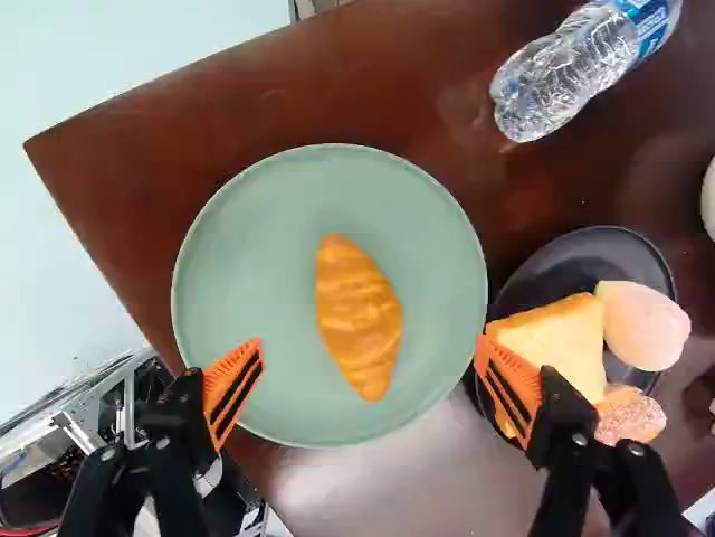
Compute the depth of the point at x=132, y=119 in camera coordinates.
about 18.5 centimetres

Need the closer of the point at x=242, y=251 and the point at x=258, y=444 to the camera.
the point at x=242, y=251

Which is more close to camera, the point at x=363, y=473 or the point at x=296, y=289?
the point at x=296, y=289

Work out how far the point at x=132, y=119 is from the point at x=658, y=158.
about 48.1 centimetres

Order the point at x=373, y=158 and the point at x=658, y=158 by distance to the camera: which is closest?
the point at x=373, y=158

In the actual world, the point at x=373, y=158 is how far from the point at x=242, y=251?
about 12.4 centimetres

Let me check the distance from the point at x=296, y=289 to the point at x=258, y=444.
about 15.4 centimetres

